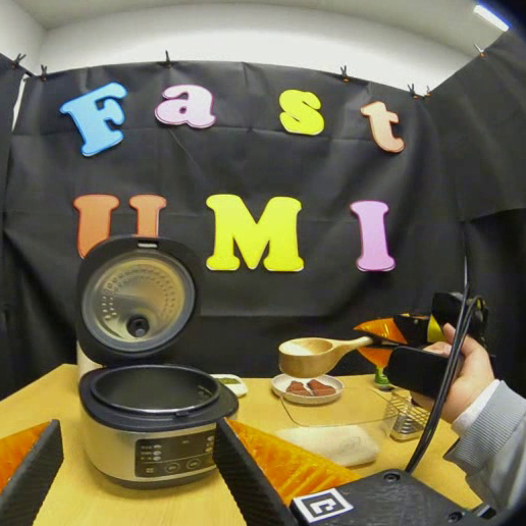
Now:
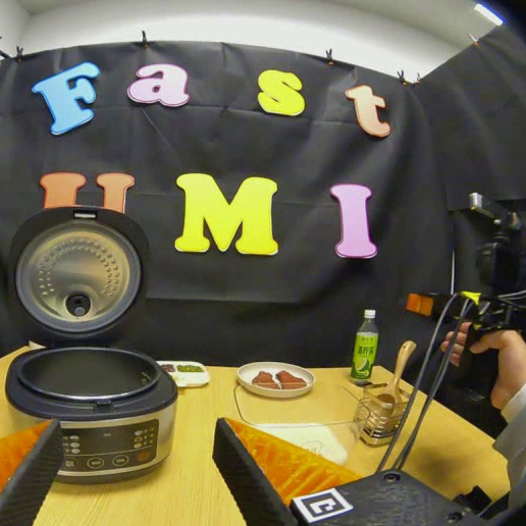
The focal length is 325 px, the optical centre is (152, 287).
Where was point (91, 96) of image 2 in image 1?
[119, 117]
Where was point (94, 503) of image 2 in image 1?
[167, 504]
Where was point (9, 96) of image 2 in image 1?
[37, 116]
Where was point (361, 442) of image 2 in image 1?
[390, 439]
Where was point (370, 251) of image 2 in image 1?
[388, 264]
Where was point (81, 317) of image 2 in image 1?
[140, 338]
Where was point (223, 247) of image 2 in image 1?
[252, 265]
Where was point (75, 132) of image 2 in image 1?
[106, 153]
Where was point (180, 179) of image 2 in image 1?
[210, 200]
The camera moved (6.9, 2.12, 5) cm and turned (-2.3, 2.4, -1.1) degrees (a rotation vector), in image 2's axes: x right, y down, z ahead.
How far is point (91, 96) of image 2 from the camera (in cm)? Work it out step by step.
Match in image 1: (119, 117)
Lens distortion: too large to triangulate
Depth by eye ≈ 95.6 cm
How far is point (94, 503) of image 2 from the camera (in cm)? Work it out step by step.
Match in image 1: (167, 504)
Lens distortion: too large to triangulate
Depth by eye ≈ 30.0 cm
